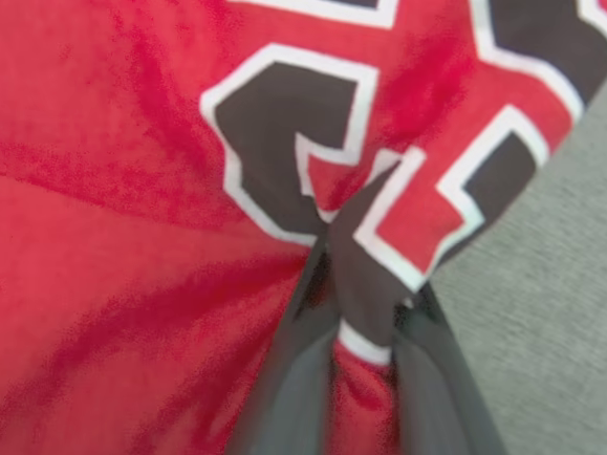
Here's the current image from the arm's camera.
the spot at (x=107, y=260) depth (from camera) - 104 mm
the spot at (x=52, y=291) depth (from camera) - 101 mm
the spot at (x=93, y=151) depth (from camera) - 103 mm
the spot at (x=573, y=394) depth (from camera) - 143 mm
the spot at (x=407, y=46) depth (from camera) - 73 mm
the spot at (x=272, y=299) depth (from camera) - 109 mm
